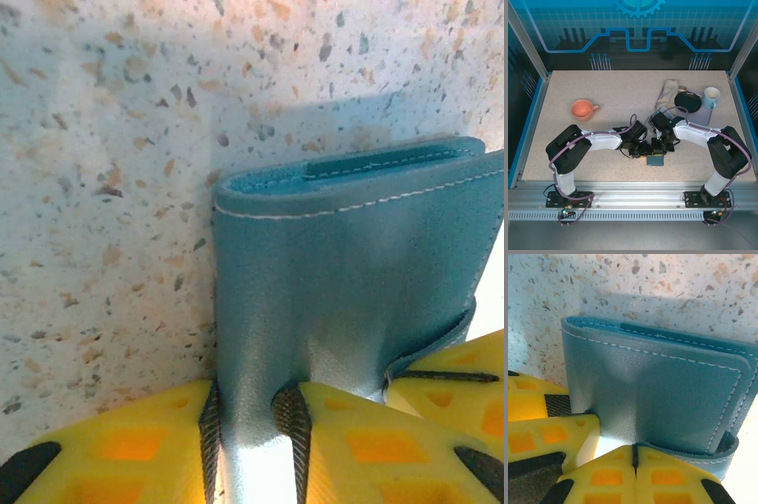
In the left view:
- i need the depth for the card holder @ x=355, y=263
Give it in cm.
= 7.7
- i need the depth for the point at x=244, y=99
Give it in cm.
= 6.9
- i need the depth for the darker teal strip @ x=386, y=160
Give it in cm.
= 9.0
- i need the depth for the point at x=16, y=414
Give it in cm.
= 6.8
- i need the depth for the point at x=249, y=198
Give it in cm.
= 6.4
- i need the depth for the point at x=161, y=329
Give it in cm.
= 7.8
